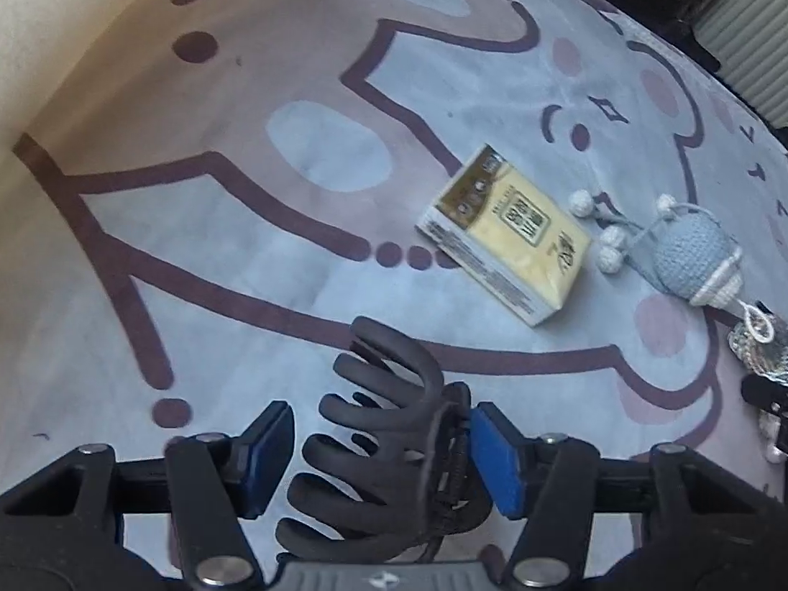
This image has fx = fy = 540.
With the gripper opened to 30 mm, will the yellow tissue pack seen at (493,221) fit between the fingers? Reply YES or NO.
NO
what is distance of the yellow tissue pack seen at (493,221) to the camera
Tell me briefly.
Roughly 232 mm from the viewpoint.
